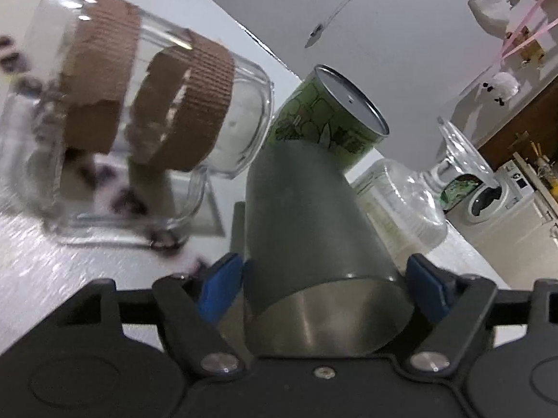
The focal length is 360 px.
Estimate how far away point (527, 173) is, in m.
2.453
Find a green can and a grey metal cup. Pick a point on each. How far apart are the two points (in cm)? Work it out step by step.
Green can: pixel (326, 112), depth ≈ 22.7 cm
Grey metal cup: pixel (323, 285), depth ≈ 10.4 cm
Gap in the image plane ≈ 7.2 cm
Depth gap = 22.7 - 10.4 = 12.3 cm
Total distance = √(gap in the image plane² + depth gap²) = √(7.2² + 12.3²) = 14.3 cm
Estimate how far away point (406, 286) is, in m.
0.119
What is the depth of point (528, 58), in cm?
87.0
